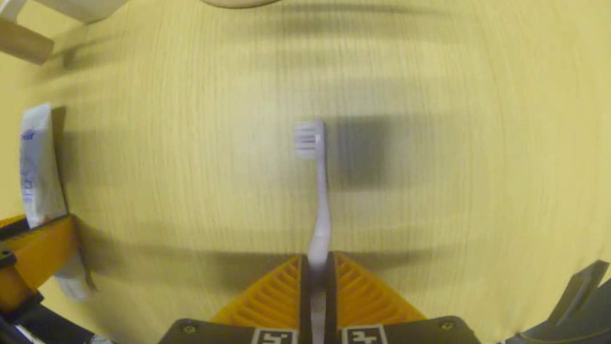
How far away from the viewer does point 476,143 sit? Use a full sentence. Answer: The z-distance from the camera to point 476,143 is 13.0 cm.
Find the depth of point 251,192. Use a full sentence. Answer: From where the picture was taken, point 251,192 is about 13.7 cm away.
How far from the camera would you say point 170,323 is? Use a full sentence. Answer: Point 170,323 sits 15.1 cm from the camera.
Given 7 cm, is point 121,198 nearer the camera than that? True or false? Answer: false
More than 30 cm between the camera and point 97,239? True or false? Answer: false
